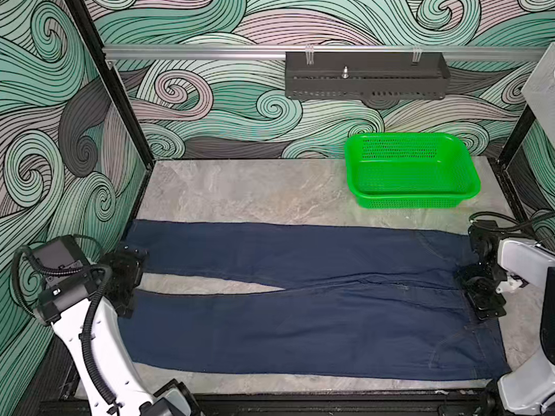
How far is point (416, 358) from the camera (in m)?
0.826
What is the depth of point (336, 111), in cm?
117.1
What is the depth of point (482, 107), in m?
1.149
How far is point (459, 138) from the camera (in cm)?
122.1
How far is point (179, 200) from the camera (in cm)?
114.2
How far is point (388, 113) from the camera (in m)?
1.175
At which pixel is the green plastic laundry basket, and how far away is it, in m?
(384, 170), 1.220 m
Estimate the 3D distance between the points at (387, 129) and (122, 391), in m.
1.017
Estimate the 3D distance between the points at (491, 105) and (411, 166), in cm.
29.9
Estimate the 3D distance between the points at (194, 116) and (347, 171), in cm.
50.7
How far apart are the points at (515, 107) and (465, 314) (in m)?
0.663
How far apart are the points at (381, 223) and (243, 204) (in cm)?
41.8
